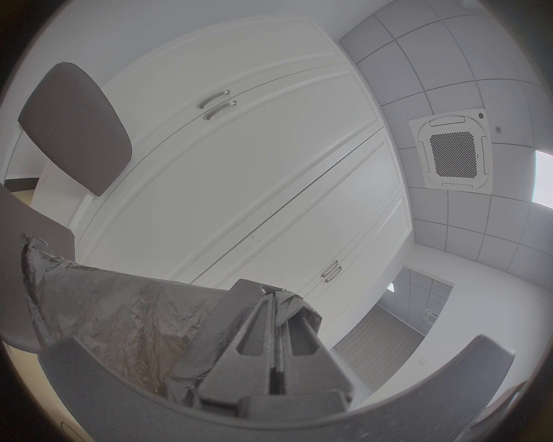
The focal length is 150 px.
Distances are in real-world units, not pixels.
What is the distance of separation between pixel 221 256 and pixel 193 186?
0.24m

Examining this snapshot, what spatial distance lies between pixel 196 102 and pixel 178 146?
0.499 feet

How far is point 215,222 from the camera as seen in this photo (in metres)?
0.44

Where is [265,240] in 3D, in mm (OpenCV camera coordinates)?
(-35, 66, 512)

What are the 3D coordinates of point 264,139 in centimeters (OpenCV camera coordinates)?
(-3.7, -26.6, 44.7)

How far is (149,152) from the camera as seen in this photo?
0.34 meters

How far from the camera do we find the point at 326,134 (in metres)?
0.52

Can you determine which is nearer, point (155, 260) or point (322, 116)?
point (155, 260)

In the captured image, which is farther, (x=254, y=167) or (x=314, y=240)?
(x=314, y=240)

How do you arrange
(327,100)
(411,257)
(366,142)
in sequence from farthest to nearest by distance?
(411,257) > (366,142) > (327,100)

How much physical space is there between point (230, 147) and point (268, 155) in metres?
0.12

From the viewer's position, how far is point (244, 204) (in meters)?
0.47

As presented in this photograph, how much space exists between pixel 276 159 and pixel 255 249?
313 millimetres

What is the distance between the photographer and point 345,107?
526 mm

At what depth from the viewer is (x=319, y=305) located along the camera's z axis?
0.68 metres

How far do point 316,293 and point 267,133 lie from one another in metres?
0.70

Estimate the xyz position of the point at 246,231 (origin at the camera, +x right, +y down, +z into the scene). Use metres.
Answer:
(-0.098, 0.033, 0.483)

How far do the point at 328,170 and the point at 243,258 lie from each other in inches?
18.12

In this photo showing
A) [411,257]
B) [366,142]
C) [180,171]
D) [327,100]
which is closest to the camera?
[180,171]

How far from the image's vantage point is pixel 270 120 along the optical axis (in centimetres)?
43.9

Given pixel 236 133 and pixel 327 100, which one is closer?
pixel 236 133

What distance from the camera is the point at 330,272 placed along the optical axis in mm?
648

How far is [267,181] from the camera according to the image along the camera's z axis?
0.48 metres
